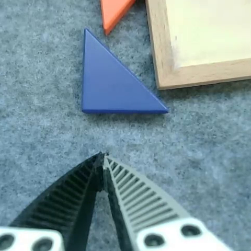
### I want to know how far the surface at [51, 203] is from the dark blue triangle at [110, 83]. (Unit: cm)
Approx. 6.8 centimetres.

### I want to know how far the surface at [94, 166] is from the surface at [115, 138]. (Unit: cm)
Approx. 2.4 centimetres.

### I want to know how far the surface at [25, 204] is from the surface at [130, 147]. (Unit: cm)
Approx. 6.7 centimetres.

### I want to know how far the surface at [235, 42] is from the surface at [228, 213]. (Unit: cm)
Approx. 9.4 centimetres.

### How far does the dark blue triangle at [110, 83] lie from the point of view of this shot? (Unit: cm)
Approx. 12.8 centimetres.

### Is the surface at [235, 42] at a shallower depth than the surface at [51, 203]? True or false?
False.

